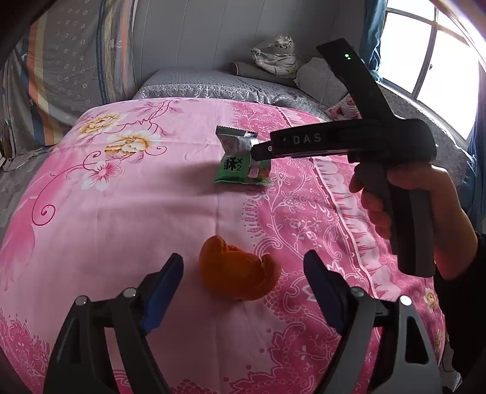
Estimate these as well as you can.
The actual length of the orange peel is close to fifty-nine millimetres.
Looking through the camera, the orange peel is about one hundred nineteen millimetres away.
